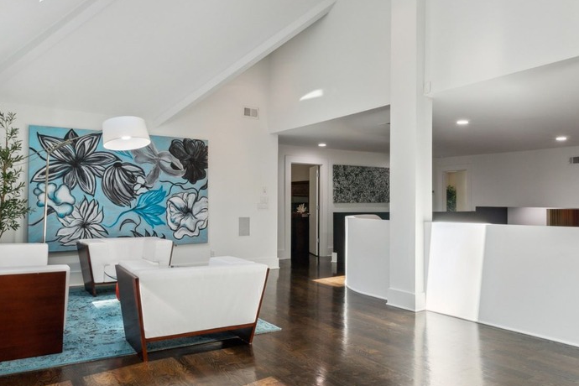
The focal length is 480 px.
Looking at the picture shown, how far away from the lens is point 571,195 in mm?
9088

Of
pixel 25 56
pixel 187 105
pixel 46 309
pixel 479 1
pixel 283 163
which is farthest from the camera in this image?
pixel 283 163

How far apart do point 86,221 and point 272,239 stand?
3.27 metres

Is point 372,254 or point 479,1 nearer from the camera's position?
point 479,1

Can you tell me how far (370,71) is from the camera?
6.43 meters

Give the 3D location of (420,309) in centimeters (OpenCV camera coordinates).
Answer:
(150, 132, 535)

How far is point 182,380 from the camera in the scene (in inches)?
134

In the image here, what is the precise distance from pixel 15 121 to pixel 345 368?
19.9ft

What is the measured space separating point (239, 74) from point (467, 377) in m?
6.15

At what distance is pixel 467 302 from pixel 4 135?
6508mm

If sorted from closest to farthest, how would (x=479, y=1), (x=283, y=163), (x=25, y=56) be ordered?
(x=479, y=1), (x=25, y=56), (x=283, y=163)

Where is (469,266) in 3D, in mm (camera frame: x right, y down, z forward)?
(1907, 776, 4940)

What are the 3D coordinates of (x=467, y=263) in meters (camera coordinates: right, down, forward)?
(1.90, 0.75, 4.96)

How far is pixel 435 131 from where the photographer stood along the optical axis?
763cm

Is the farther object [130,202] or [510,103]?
[130,202]

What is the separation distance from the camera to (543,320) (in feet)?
13.8

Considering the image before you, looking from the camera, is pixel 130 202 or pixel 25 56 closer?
pixel 25 56

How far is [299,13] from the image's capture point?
286 inches

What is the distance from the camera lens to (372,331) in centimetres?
456

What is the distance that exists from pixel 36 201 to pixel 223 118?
3.24 m

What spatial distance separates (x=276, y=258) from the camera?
30.0 ft

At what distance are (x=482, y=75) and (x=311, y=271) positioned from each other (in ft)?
15.8

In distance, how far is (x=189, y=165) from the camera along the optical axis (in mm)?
8369
